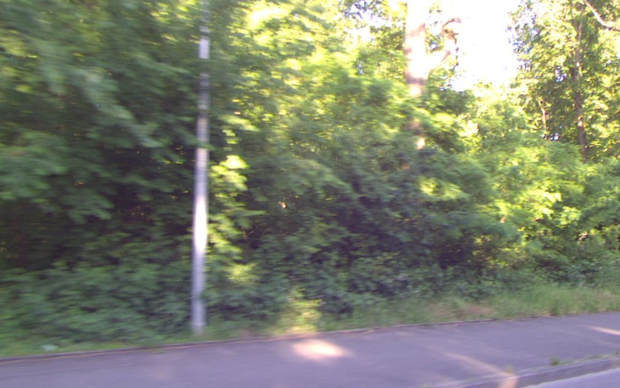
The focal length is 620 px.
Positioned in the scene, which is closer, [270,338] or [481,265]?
[270,338]

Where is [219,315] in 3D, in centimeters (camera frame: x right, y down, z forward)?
(-142, 184, 979)

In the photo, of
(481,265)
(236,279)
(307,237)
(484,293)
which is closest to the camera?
(236,279)

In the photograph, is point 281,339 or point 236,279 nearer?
point 281,339

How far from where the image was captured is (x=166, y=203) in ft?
34.1

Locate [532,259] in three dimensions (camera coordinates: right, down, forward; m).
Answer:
(6.44, 1.83, 17.76)

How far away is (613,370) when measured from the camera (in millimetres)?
8492

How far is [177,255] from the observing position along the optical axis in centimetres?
1037

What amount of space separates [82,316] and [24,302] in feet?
3.47

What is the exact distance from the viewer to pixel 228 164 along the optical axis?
9923 mm

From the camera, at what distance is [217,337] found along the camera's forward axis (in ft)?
29.7

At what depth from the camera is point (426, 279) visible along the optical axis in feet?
44.5

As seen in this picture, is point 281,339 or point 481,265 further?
point 481,265

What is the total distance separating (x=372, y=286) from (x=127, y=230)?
15.6 feet

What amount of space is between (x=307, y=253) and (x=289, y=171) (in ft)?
6.43

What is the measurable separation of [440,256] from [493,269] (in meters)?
1.34

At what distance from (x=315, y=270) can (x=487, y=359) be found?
4305mm

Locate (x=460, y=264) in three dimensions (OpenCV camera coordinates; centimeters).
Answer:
(365, 164, 1492)

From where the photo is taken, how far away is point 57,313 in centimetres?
870

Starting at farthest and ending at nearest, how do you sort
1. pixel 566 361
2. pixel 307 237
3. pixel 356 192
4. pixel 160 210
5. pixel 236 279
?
pixel 356 192
pixel 307 237
pixel 236 279
pixel 160 210
pixel 566 361

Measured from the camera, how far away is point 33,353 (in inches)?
297

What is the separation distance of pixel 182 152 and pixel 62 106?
6.37 ft

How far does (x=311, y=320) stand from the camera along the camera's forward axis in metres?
11.0
